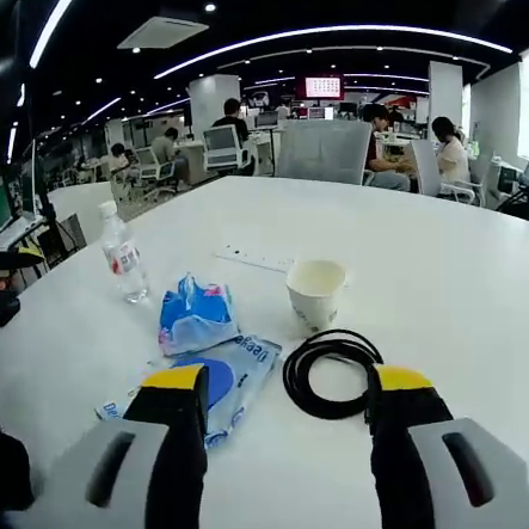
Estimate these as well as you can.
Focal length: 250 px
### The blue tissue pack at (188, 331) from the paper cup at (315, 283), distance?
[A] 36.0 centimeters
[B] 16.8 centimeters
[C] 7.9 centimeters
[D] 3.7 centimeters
B

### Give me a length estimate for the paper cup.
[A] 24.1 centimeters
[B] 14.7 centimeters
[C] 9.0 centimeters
C

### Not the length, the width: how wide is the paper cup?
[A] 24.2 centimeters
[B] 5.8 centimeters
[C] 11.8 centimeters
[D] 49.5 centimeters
B

